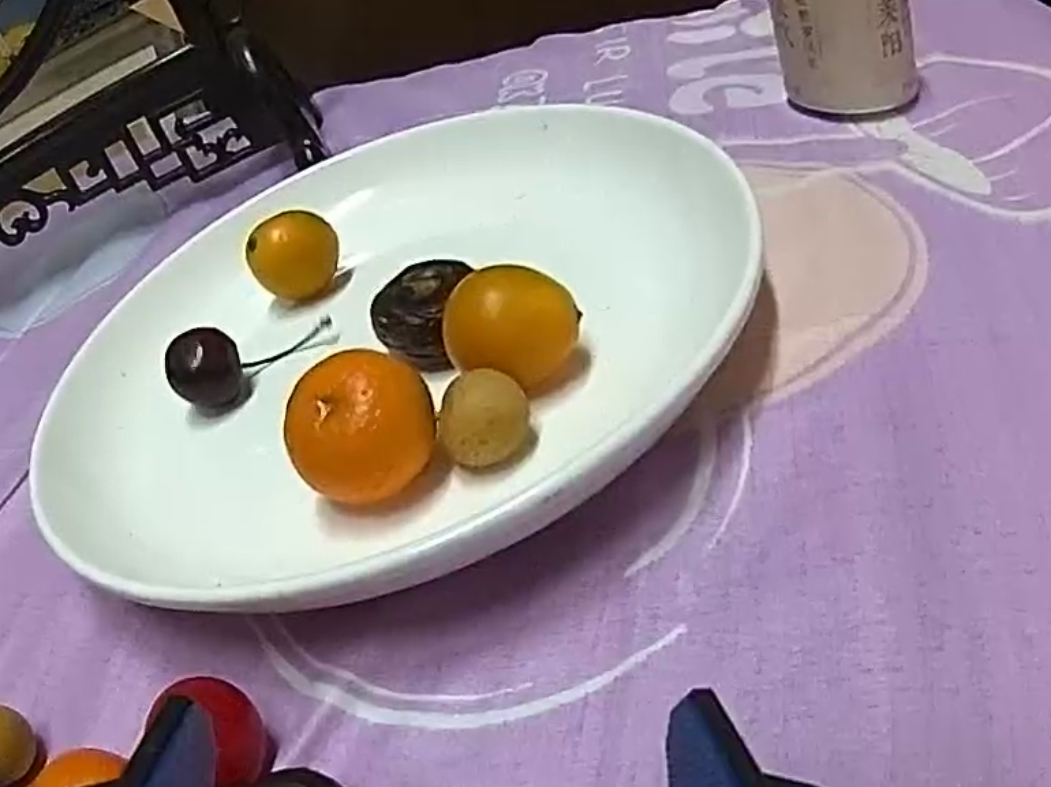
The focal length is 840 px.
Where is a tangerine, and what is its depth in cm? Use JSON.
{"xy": [359, 424], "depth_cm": 20.9}
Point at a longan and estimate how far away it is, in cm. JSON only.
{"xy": [482, 418], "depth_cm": 21.5}
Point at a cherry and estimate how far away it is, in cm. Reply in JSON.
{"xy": [206, 367], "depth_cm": 28.4}
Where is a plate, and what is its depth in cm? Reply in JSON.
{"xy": [613, 386], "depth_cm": 23.3}
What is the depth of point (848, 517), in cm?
18.1
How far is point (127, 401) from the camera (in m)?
0.311
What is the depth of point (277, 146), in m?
0.508
